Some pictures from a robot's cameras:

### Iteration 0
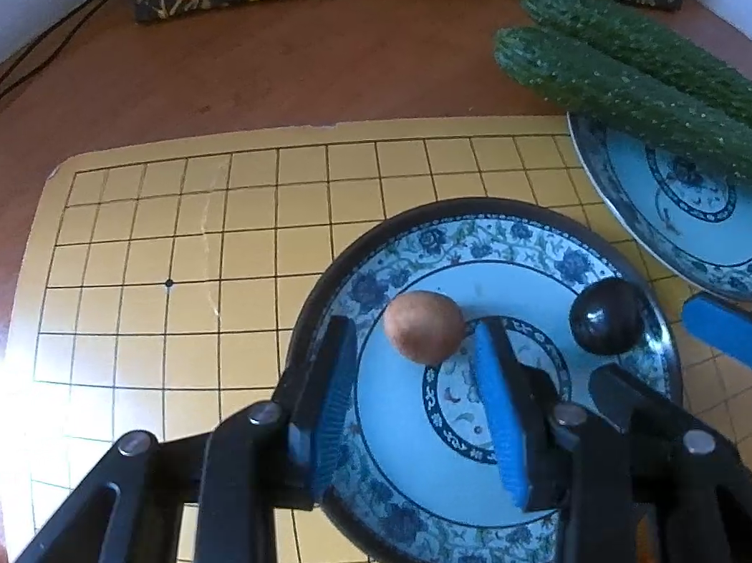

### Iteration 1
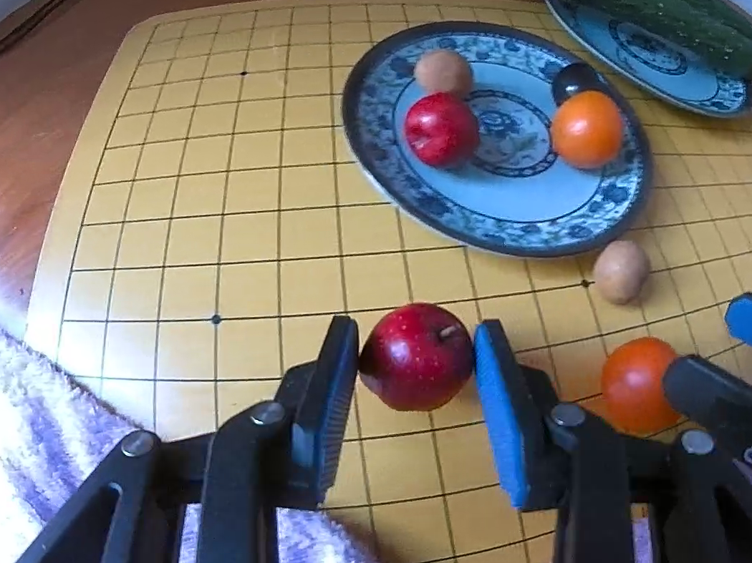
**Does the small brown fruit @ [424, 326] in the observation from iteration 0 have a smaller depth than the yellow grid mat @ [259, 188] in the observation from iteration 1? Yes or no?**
Yes

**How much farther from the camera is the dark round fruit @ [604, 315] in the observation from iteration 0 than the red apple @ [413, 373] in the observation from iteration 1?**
3.4 centimetres

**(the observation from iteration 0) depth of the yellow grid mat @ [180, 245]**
17.1 centimetres

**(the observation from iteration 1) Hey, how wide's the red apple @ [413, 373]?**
3.1 centimetres

